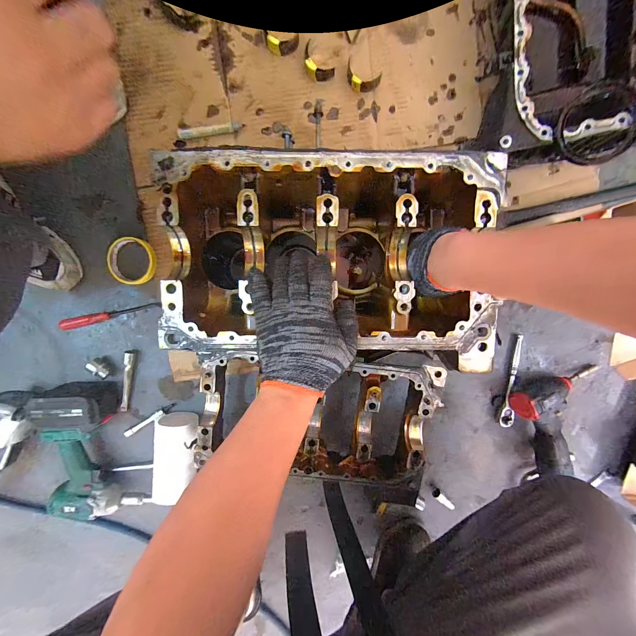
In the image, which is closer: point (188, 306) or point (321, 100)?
point (188, 306)

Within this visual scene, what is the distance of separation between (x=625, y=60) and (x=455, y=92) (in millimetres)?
287

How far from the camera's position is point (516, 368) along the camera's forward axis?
0.566 meters

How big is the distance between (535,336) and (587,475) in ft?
1.101

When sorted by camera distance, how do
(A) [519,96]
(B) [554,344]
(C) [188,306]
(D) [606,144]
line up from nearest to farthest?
(C) [188,306]
(A) [519,96]
(D) [606,144]
(B) [554,344]

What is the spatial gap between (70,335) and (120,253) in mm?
203

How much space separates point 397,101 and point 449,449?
2.455 feet

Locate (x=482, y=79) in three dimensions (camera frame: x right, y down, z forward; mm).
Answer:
(298, -432, 491)

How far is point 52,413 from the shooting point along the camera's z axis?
0.478 meters

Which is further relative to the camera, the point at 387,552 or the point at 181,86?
the point at 387,552

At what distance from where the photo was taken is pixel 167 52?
500 mm

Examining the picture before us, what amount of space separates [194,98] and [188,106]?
0.019 metres

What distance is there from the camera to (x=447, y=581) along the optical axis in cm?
39.0

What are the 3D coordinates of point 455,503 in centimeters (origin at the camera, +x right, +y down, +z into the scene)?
(31.4, 42.3, 61.7)

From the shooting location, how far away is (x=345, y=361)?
0.986ft

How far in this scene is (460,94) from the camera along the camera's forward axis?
496 millimetres

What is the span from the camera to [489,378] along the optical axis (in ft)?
1.926

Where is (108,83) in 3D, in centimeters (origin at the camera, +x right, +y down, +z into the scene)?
(-15.3, -17.1, 19.7)

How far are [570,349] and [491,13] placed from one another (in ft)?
2.156

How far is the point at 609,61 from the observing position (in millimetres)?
492

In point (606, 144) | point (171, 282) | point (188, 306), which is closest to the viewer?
point (171, 282)

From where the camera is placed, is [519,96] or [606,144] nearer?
[519,96]

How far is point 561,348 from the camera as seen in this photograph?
1.910 ft
